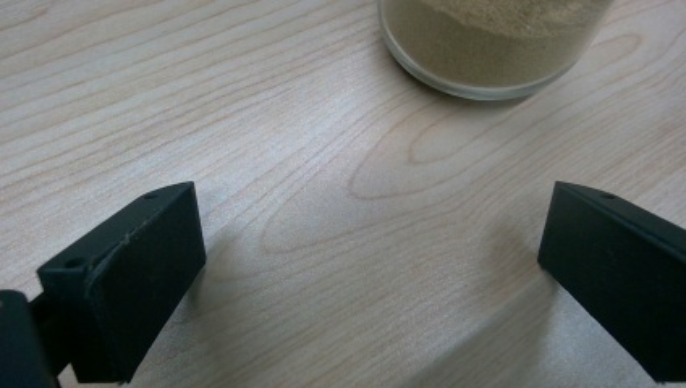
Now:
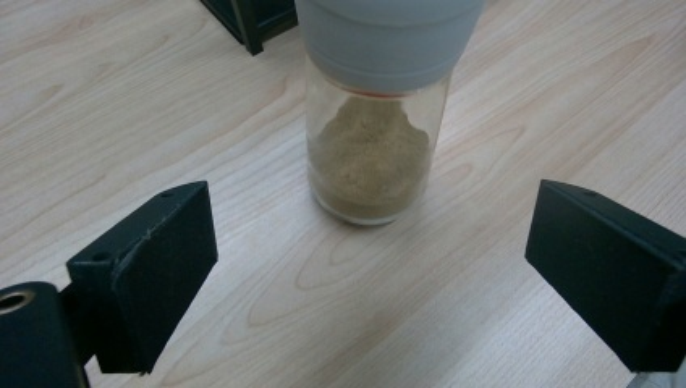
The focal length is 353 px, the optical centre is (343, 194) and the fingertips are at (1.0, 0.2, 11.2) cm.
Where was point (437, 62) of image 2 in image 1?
out of view
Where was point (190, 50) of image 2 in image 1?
out of view
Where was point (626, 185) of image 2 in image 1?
out of view
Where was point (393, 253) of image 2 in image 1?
[519, 153]
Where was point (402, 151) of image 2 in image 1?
out of view
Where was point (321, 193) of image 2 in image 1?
[408, 36]
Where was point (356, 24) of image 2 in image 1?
out of view
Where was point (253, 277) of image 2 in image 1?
[274, 172]
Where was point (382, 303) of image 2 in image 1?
[502, 232]
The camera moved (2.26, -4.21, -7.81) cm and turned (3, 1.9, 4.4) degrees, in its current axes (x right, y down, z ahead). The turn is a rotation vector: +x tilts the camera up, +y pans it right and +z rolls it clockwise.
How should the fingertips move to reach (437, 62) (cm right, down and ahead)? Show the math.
In image 1: out of view, so can't triangulate
Depth ≈ 11.7 cm
Right of the camera = (x - centre x) * depth / focal length = (437 - 343) * 11.7 / 353 = 3.1 cm
Down from the camera = (y - centre y) * depth / focal length = (62 - 194) * 11.7 / 353 = -4.4 cm
Offset = (right, down, depth) - fingertips = (3.1, -4.4, 11.7) - (1.0, 0.2, 11.2) = (2.1, -4.6, 0.5) cm
Between the fingers? no
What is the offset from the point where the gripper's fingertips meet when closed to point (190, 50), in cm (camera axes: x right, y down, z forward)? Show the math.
In image 1: out of view, so can't triangulate
Depth ≈ 26.0 cm
Right of the camera ≈ -11.4 cm
Down from the camera ≈ -10.7 cm
Offset = (right, down, depth) - fingertips = (-11.4, -10.7, 26.0) - (1.0, 0.2, 11.2) = (-12.4, -10.9, 14.8) cm
Between the fingers? no
